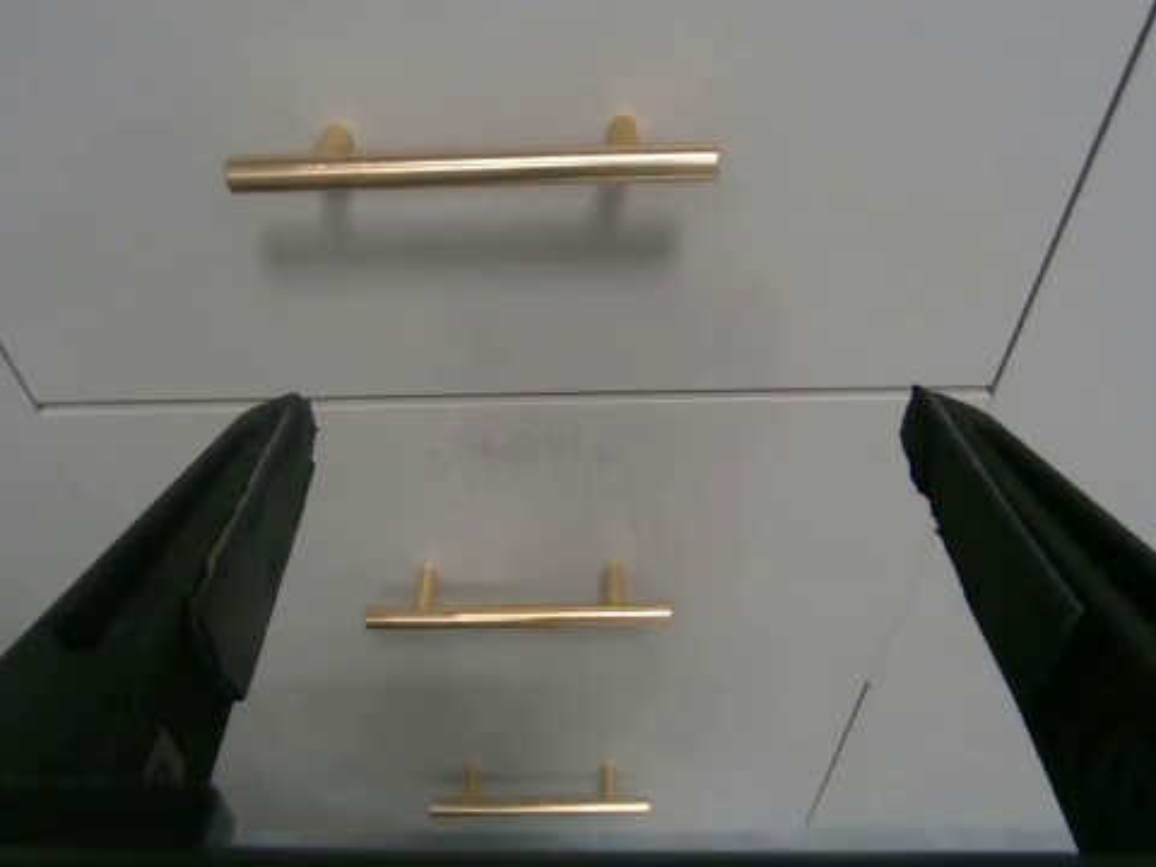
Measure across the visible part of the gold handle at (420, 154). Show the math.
Physical span ≈ 13.8 cm
Edge pixels: (226, 160), (715, 147)
Apparent span = √((715 − 226)² + (160 − 147)²) = 489 px
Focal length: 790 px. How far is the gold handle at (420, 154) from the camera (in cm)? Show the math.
Distance = focal length × physical span / apparent span = 790 × 13.8 / 489 = 22.3 cm
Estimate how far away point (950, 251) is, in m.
0.276
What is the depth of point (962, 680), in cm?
48.6
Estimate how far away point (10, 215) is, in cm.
26.1
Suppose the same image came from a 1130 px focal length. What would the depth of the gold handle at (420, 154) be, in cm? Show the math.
Distance = focal length × physical span / apparent span = 1130 × 13.8 / 489 = 31.9 cm
